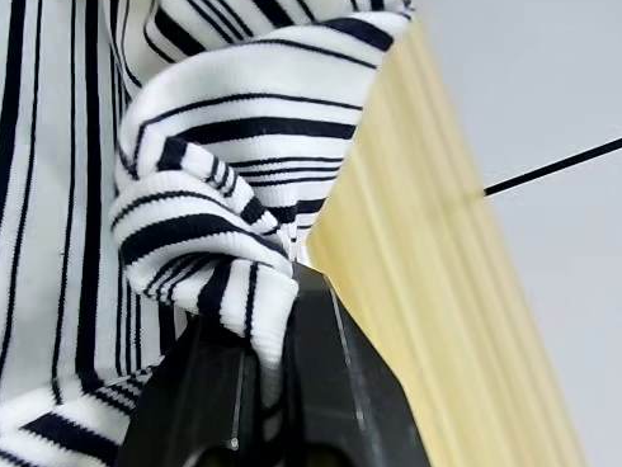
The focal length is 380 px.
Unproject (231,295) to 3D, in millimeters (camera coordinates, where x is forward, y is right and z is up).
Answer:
(60, -13, -10)

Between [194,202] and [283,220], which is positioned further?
[283,220]

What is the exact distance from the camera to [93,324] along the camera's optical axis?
98 millimetres

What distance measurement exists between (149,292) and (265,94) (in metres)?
0.043

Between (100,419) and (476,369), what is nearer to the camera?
(100,419)

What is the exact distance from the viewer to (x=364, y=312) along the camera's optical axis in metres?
0.256

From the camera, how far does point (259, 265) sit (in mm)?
64

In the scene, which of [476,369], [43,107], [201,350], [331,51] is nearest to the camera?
[201,350]

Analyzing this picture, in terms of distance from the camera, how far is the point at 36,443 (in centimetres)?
7.3

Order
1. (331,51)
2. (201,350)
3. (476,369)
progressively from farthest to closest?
(476,369) > (331,51) > (201,350)

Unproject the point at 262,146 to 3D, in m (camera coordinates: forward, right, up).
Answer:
(0.079, -0.010, 0.018)

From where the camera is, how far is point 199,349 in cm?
5.7

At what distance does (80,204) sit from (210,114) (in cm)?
6.2

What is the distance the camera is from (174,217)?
0.202 feet

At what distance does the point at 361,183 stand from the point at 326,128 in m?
0.239

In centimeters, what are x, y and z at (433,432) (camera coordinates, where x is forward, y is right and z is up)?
(27.2, 8.5, -13.9)

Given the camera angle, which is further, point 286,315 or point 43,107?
point 43,107

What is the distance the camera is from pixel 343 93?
0.085 metres

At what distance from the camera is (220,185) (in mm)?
68

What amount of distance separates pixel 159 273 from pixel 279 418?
3.1 cm

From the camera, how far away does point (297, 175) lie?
0.284 ft

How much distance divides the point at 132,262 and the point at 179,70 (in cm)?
3.6
